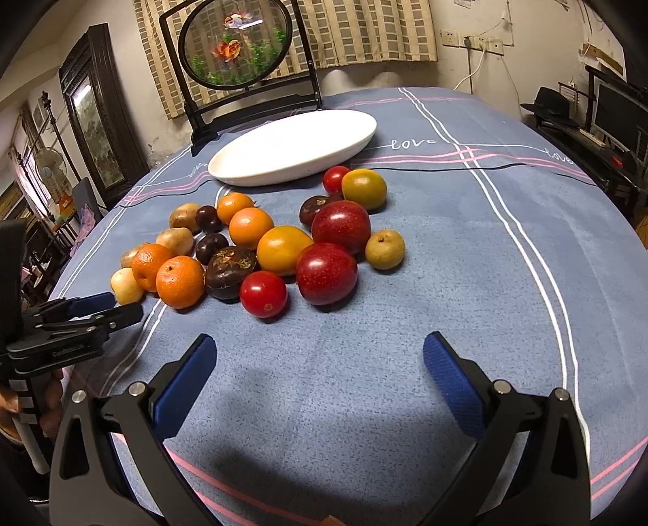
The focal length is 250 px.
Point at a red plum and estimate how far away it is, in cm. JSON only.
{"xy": [326, 273], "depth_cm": 13.8}
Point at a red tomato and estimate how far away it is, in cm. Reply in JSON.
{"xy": [263, 293], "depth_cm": 14.6}
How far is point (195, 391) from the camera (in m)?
0.081
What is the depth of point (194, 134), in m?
0.539
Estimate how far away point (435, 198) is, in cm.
21.0
